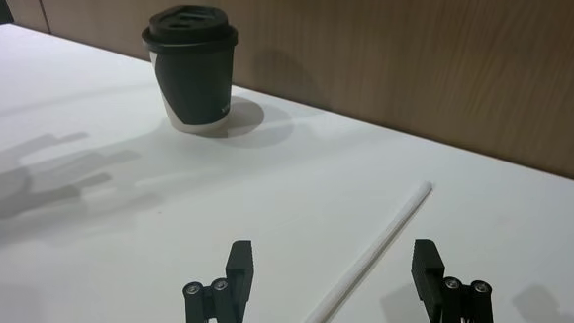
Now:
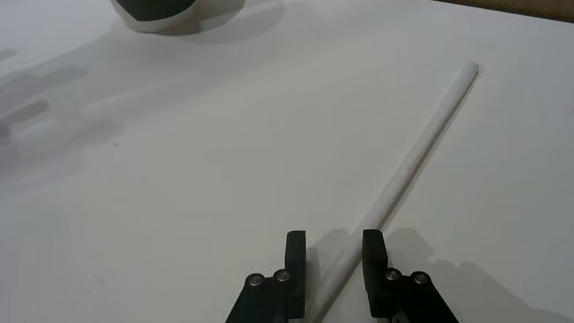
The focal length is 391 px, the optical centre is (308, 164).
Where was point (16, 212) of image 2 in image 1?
[81, 252]
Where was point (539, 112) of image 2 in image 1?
[473, 222]
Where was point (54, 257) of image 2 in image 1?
[108, 287]
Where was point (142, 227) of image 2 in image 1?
[174, 273]
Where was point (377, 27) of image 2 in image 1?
[361, 148]
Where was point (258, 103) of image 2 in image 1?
[268, 194]
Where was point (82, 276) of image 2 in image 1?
[128, 303]
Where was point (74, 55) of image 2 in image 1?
[132, 143]
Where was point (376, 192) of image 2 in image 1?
[348, 266]
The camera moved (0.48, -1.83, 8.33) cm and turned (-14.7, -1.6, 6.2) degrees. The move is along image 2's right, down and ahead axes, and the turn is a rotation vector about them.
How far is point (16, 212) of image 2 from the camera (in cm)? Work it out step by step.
Same point in image 1: (81, 252)
Lens distortion: small
With the camera's turn undone = (81, 252) rotated by (14.7, 1.6, -6.2) degrees = (107, 172)
Parallax in x = 107 − 16 = 91 px
Pixels from centre = 107 − 308 = -201 px
Depth = (focal length × move right − pixels from centre × move ahead) ÷ parallax = (391 × 0.48 − (-201) × 8.33) ÷ 91 = (187.68 − (-1674.33)) ÷ 91 = 1862.01 ÷ 91 = 20.5 cm
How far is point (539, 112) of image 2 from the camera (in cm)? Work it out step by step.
Same point in image 1: (473, 222)
Lens distortion: small
With the camera's turn undone = (473, 222) rotated by (14.7, 1.6, -6.2) degrees = (486, 102)
Parallax in x = 486 − 539 = -53 px
Pixels from centre = 486 − 308 = 178 px
Depth = (focal length × move right − pixels from centre × move ahead) ÷ parallax = (391 × 0.48 − 178 × 8.33) ÷ (-53) = (187.68 − 1482.74) ÷ (-53) = -1295.06 ÷ (-53) = 24.4 cm
